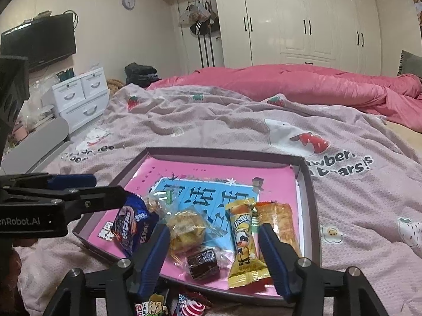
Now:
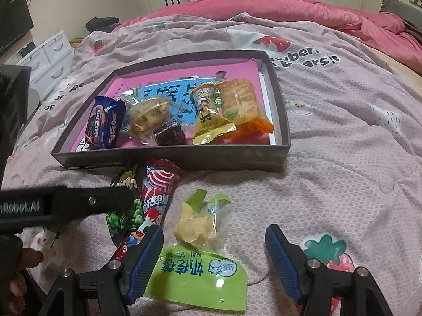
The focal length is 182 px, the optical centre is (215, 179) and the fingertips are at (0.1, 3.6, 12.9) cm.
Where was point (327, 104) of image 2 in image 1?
[358, 228]
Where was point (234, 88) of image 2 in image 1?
[273, 217]
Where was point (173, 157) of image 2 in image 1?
[206, 293]
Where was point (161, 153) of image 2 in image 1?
[195, 288]
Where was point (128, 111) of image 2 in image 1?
[160, 220]
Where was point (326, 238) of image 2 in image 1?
out of view
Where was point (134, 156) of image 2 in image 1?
[166, 280]
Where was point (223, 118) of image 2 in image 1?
[261, 263]
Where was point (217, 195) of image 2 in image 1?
out of view
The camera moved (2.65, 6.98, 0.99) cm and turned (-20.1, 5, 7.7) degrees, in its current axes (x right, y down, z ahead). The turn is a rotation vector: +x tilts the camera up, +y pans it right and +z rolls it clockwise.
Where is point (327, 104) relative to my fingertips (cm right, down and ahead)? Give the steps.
In image 1: (358, 228)
Lens distortion: too large to triangulate
Depth by eye ≈ 18.7 cm
Right of the camera ≈ 14.4 cm
Down from the camera ≈ -9.7 cm
From the fingertips = (right, down, depth) − fingertips = (14.4, -9.7, 18.7) − (0.1, 3.6, 12.9) = (14.3, -13.3, 5.8) cm
Between the fingers? no
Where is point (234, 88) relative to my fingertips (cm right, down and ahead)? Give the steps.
In image 1: (273, 217)
Lens distortion: too large to triangulate
Depth by eye ≈ 18.9 cm
Right of the camera ≈ 2.1 cm
Down from the camera ≈ -10.5 cm
From the fingertips = (right, down, depth) − fingertips = (2.1, -10.5, 18.9) − (0.1, 3.6, 12.9) = (2.0, -14.1, 6.0) cm
Between the fingers? no
